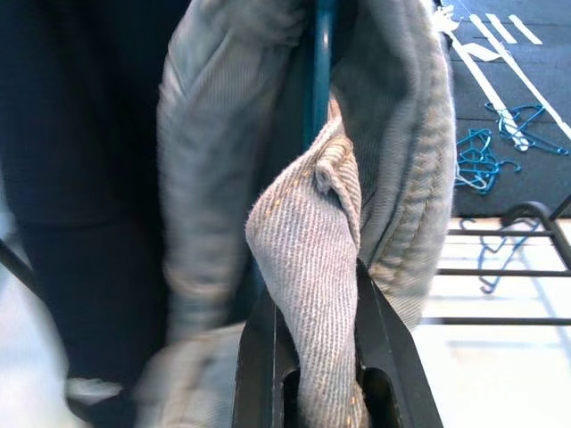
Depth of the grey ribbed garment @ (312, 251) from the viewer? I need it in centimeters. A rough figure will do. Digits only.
6

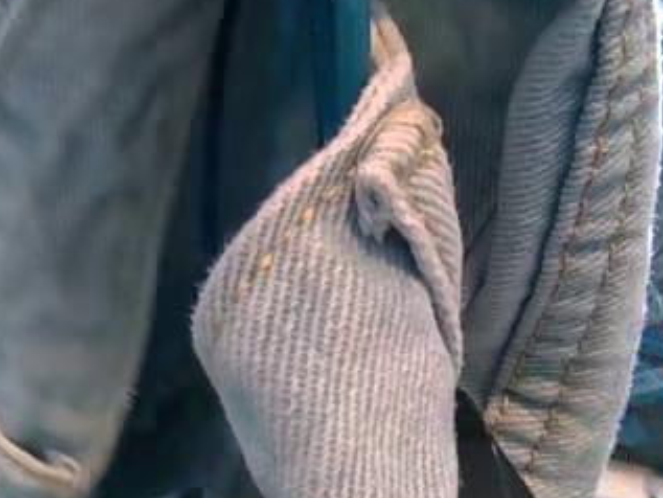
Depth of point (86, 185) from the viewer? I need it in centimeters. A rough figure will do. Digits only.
14

